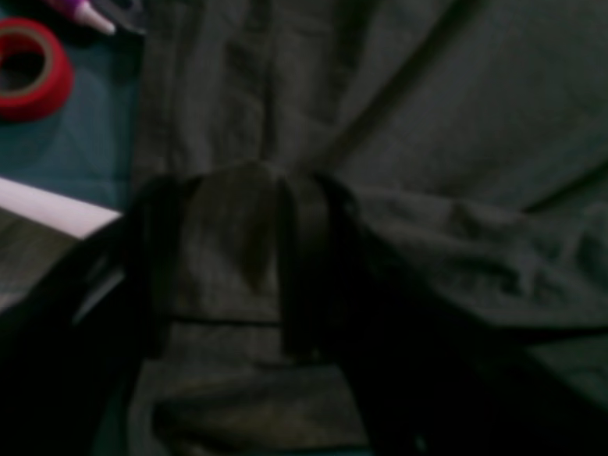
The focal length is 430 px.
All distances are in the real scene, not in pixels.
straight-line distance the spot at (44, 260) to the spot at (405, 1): 0.231m
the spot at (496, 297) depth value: 0.211m
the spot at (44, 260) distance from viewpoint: 0.179m
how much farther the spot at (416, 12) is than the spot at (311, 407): 0.064m
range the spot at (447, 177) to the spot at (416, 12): 0.095m
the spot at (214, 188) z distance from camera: 0.198m
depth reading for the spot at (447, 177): 0.224m
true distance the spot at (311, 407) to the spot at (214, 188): 0.107m
